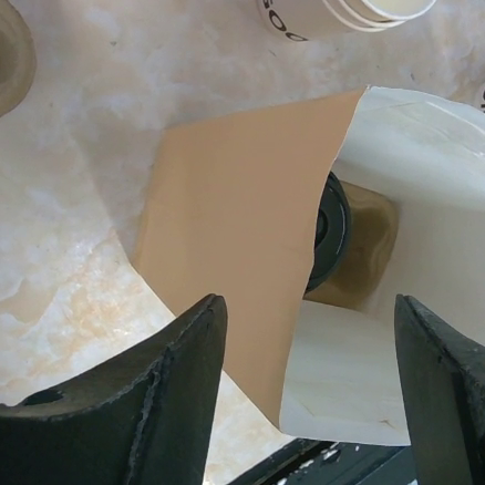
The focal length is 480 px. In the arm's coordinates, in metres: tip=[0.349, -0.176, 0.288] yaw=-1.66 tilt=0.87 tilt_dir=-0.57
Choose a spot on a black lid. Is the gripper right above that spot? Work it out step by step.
Black lid: pixel (331, 235)
Where the gripper would land: (281, 295)
Error right in the image ≈ 0.088 m
Error up in the image ≈ 0.007 m
Image right, in the arm's axes = (cos(yaw), sin(yaw)) = (cos(-1.66), sin(-1.66)) = (-0.089, -0.996)
Image up, in the arm's axes = (-sin(yaw), cos(yaw)) = (0.996, -0.089)
Move = error right × image right + error up × image up = 0.088 × (-0.089, -0.996) + 0.007 × (0.996, -0.089) = (-0.001, -0.088) m
New position = tip + move = (0.349, -0.176) + (-0.001, -0.088) = (0.348, -0.264) m
Length of the move = √((-0.001)² + (-0.088)²) = 0.088 m
Lined up (within 0.02 m)? 0.088 ≥ 0.02, so no
